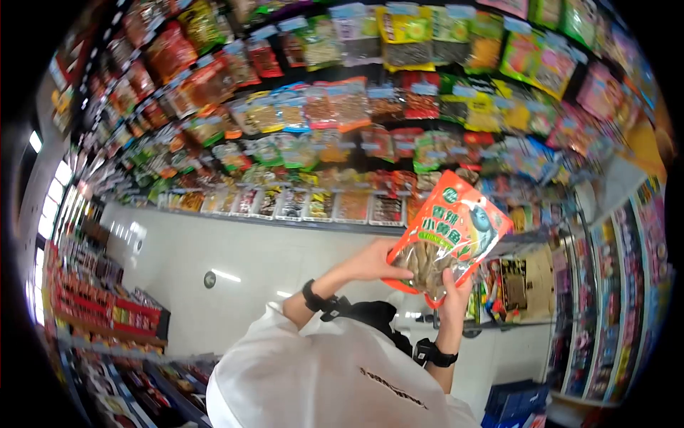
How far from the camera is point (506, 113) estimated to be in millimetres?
684

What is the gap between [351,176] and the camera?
4.341 ft

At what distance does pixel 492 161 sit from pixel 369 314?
3.323 ft

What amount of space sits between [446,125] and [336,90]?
0.542 metres

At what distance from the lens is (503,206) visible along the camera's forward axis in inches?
56.15

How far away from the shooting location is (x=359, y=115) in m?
0.902

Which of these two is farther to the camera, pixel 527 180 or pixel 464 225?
pixel 527 180

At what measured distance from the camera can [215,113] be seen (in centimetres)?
95.2

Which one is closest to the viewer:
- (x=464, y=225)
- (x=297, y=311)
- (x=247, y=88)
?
(x=464, y=225)

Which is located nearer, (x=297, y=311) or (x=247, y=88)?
(x=297, y=311)

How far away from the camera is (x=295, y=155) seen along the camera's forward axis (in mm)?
1212

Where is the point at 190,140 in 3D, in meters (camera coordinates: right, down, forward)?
(-1.051, -0.489, 1.124)

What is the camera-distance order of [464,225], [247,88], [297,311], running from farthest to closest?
[247,88], [297,311], [464,225]

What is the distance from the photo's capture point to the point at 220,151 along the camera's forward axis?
4.065 ft

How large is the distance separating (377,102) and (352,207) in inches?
36.50

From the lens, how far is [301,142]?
109.8 centimetres

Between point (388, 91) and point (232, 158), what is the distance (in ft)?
3.539

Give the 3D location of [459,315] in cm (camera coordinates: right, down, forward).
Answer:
(21.5, 19.5, 35.1)

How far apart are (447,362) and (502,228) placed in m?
0.295

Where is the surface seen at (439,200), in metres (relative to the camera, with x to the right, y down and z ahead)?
(0.160, -0.024, 0.361)

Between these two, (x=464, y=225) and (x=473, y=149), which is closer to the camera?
(x=464, y=225)

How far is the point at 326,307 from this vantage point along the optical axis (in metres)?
0.413

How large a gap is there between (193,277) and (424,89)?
230.6 centimetres
